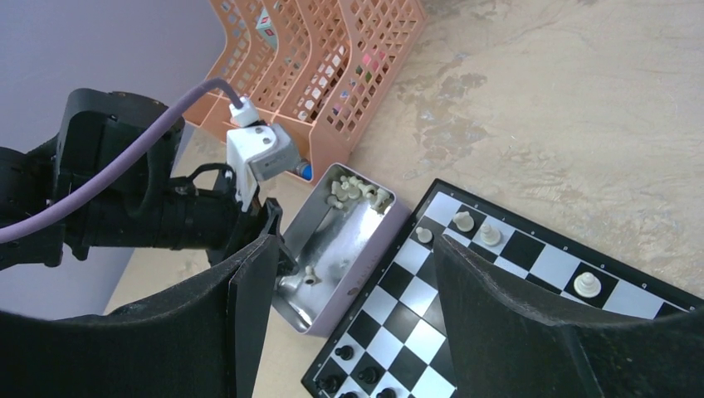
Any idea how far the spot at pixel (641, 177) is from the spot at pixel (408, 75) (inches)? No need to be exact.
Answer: ~13 in
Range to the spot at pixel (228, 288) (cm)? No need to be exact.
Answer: ~9 cm
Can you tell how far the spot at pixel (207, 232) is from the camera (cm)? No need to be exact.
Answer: ~31 cm
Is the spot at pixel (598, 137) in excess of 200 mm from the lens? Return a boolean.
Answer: True
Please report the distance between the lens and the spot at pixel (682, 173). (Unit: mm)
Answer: ~324 mm
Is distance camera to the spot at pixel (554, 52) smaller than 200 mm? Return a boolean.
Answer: False
